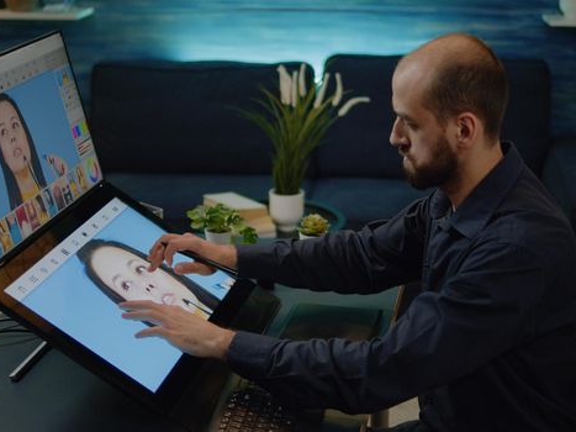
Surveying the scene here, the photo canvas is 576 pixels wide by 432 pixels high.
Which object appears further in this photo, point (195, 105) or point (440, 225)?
point (195, 105)

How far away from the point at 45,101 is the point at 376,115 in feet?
8.02

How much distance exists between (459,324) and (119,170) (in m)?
3.00

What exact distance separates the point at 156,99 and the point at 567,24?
1.75m

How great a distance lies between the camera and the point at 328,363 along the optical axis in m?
1.58

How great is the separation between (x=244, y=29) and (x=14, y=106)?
2.81 m

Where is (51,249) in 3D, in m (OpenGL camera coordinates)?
(-0.41, -0.06, -1.73)

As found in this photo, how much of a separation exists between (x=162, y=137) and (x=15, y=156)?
2.52 m

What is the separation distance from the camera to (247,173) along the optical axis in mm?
4242

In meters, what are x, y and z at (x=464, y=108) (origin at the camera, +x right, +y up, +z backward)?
(0.29, 0.18, -1.63)

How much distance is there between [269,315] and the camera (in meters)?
2.04

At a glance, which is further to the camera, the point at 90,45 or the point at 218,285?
the point at 90,45

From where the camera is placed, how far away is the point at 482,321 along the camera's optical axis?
1.54 meters

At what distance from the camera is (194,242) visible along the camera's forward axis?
77.2 inches

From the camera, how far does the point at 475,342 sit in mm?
1542

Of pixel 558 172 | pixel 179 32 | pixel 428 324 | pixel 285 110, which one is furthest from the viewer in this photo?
pixel 179 32

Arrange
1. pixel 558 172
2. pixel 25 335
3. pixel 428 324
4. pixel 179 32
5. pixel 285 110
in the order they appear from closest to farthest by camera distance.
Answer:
pixel 428 324 → pixel 25 335 → pixel 285 110 → pixel 558 172 → pixel 179 32

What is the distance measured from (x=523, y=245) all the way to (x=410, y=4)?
116 inches

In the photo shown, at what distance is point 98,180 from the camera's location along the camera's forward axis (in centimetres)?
202

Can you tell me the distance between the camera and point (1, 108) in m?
1.72

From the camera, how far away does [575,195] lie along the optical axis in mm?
3538

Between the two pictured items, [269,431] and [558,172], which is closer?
[269,431]

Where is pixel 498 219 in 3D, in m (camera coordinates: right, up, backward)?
(0.35, -0.01, -1.64)
